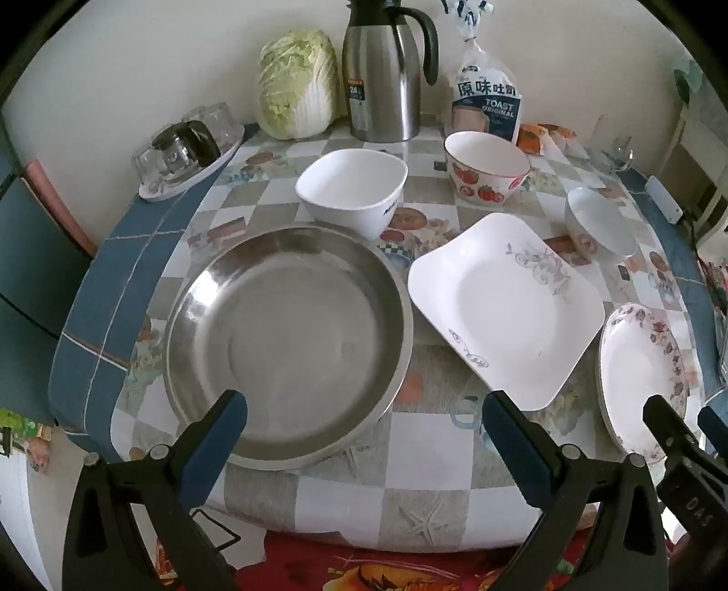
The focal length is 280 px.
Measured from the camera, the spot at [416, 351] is 237 millimetres away.
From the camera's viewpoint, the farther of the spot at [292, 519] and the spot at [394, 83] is the spot at [394, 83].
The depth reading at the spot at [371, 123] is 382 millimetres.
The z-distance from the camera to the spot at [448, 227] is 301 millimetres.
